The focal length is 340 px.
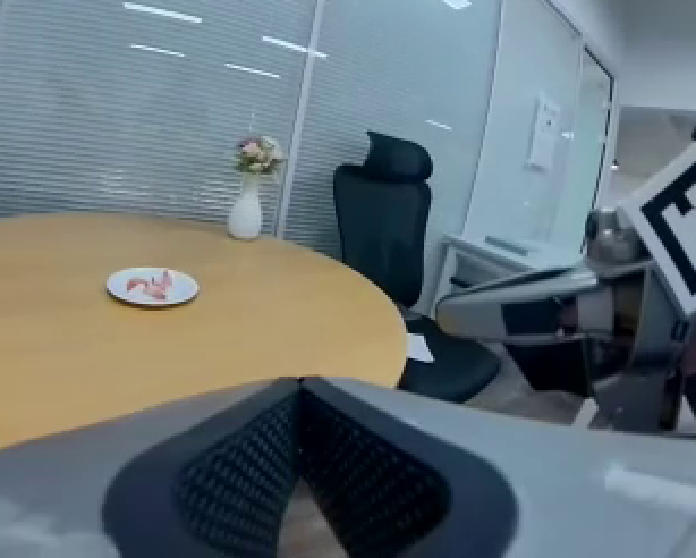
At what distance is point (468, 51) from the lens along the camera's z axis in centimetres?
142.5

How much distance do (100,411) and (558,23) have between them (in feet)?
9.510

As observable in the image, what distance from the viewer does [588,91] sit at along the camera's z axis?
2.234 m

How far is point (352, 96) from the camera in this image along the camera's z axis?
47.39 inches

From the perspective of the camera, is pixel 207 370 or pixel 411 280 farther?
pixel 411 280

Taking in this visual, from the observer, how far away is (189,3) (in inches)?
30.92

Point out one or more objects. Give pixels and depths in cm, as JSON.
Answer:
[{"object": "plate", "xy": [150, 284], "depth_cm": 52.8}]

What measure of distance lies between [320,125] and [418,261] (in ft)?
2.188

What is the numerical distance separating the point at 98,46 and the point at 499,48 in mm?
1883

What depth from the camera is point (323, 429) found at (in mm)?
98

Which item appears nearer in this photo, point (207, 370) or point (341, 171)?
point (207, 370)

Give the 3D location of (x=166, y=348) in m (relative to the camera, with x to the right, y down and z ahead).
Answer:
(-0.223, 0.096, 0.399)

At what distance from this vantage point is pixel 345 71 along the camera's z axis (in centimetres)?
114.6

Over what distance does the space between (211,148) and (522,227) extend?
1964 mm

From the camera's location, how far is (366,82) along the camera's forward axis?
3.970ft

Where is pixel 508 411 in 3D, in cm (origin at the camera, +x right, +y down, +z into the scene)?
(80.5, 67.8, 169.4)

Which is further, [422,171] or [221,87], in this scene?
[422,171]

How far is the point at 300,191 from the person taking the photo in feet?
4.082
